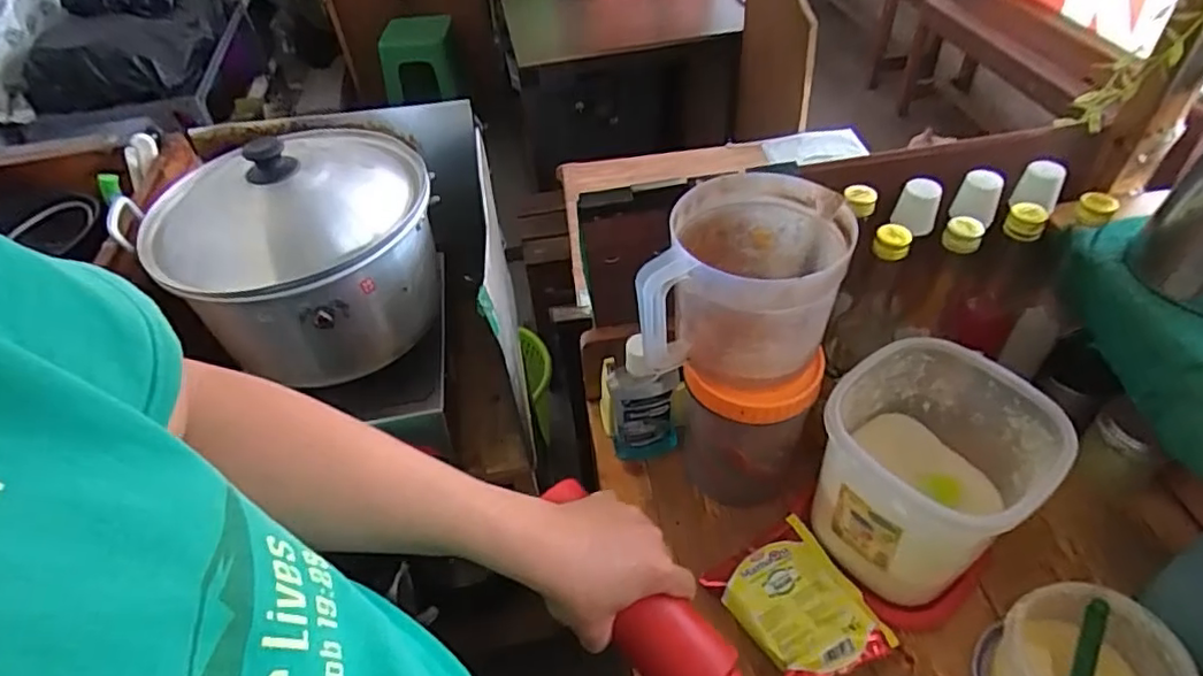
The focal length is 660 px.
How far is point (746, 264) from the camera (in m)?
0.50
